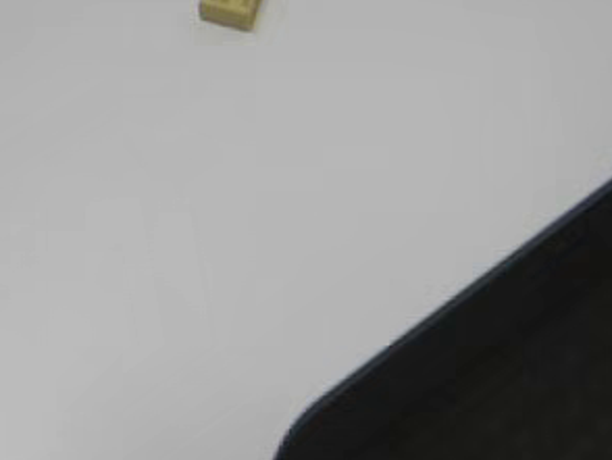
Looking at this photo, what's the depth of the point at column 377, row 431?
The camera is 106.1 centimeters from the point at column 377, row 431.
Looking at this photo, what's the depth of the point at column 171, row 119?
The camera is 38.3 centimeters from the point at column 171, row 119.
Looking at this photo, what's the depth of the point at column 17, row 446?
The camera is 32.2 centimeters from the point at column 17, row 446.
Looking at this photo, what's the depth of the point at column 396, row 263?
The camera is 36.2 centimeters from the point at column 396, row 263.
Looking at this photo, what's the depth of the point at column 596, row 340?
The camera is 112.7 centimeters from the point at column 596, row 340.
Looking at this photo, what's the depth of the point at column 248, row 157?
The camera is 37.8 centimeters from the point at column 248, row 157.
